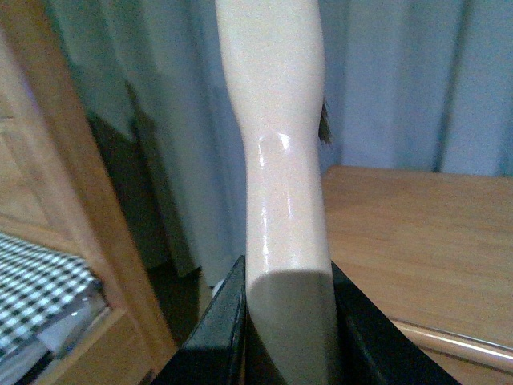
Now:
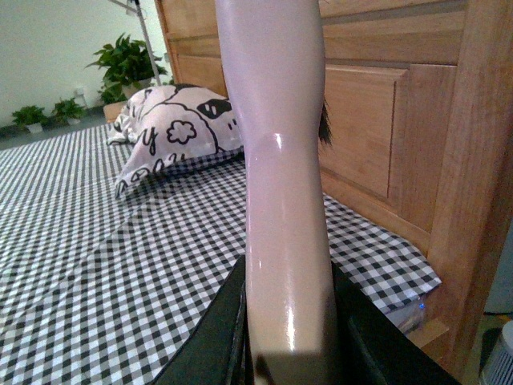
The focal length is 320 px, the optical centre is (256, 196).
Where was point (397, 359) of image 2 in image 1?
on the gripper
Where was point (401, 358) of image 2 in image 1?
on the gripper
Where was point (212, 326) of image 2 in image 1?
on the gripper
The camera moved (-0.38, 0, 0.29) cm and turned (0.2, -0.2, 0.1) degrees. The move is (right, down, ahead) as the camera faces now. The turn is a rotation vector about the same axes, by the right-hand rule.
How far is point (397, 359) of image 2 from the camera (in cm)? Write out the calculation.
Match in image 1: it moves with the camera, so can't triangulate
Depth by eye: about 6.1 cm
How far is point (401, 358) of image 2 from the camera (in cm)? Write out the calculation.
Match in image 1: it moves with the camera, so can't triangulate
Depth by eye: about 6.1 cm
